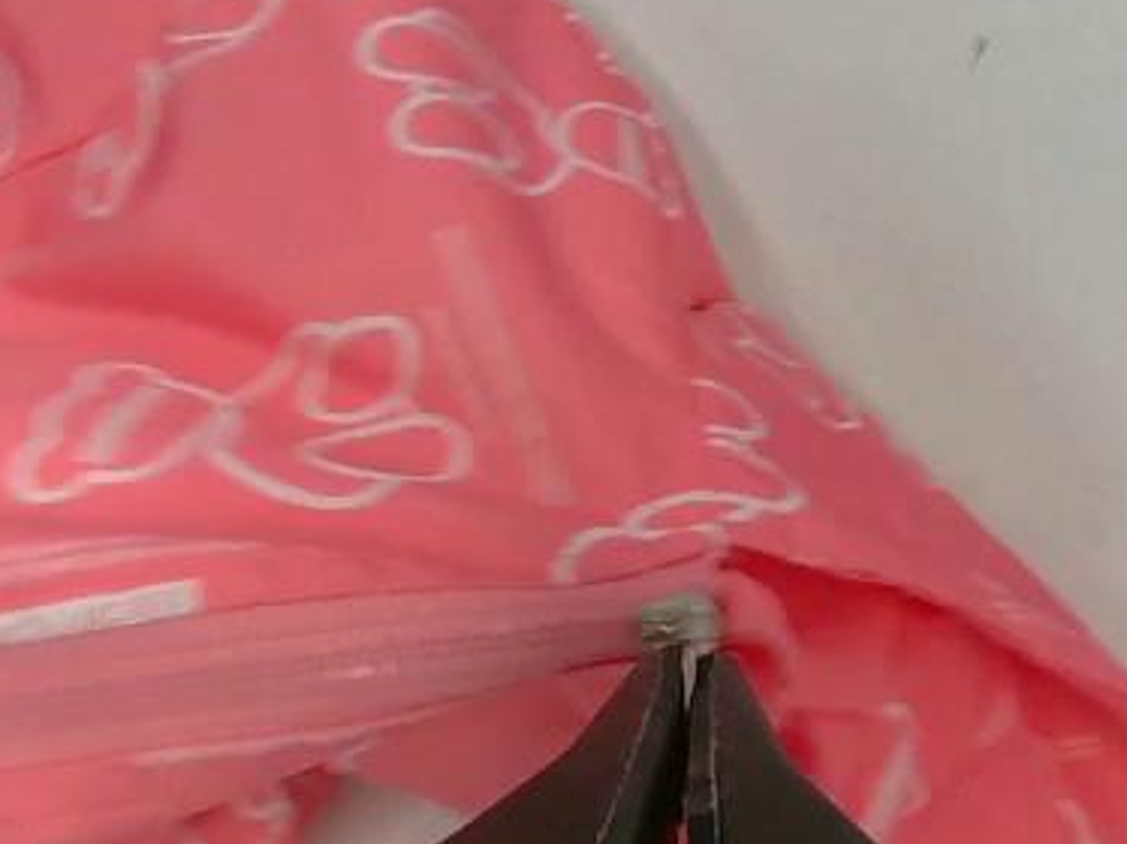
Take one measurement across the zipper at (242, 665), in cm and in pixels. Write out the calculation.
Physical size ≈ 2.1 cm
Opposite edges: (236, 609), (252, 747)
Size in pixels = √((252 - 236)² + (747 - 609)²) = 139 px
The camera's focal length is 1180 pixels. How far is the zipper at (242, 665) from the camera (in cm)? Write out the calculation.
Distance from the camera = focal length · physical size / size in pixels = 1180 · 2.1 / 139 = 17.8 cm
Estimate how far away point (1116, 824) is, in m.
0.262
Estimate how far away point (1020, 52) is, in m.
0.327
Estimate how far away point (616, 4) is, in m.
0.323
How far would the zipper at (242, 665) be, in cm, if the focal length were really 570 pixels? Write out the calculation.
Distance from the camera = focal length · physical size / size in pixels = 570 · 2.1 / 139 = 8.6 cm
